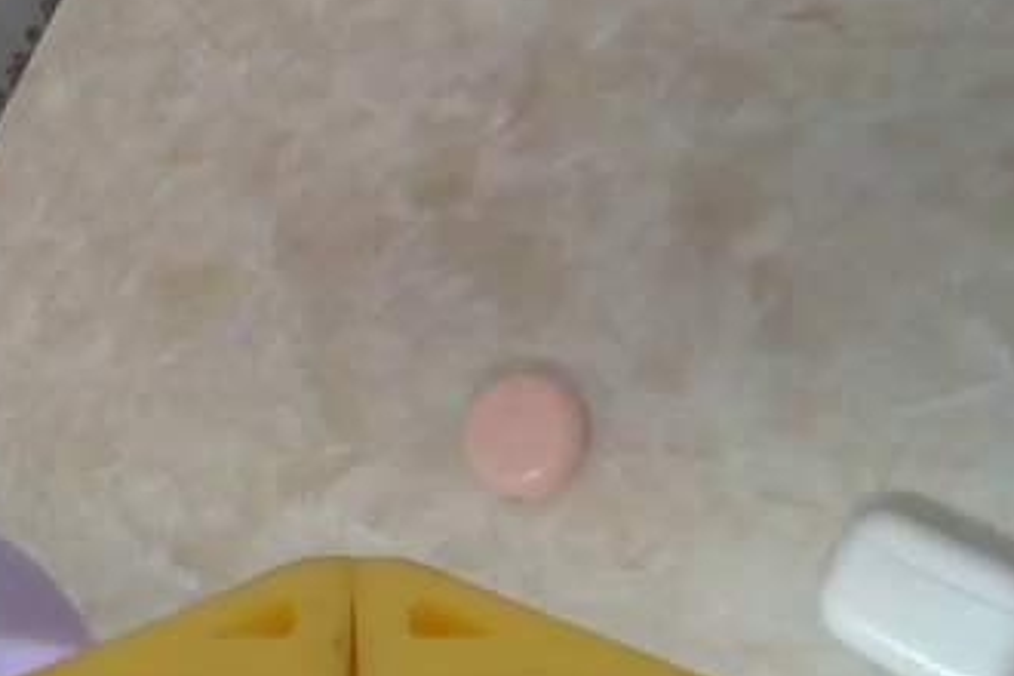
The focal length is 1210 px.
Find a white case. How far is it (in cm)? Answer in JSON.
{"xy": [935, 597], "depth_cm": 35.8}
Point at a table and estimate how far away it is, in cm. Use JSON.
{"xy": [843, 182], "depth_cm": 46.6}
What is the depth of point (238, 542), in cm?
52.0
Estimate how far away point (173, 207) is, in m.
0.656
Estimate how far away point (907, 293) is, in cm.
43.1
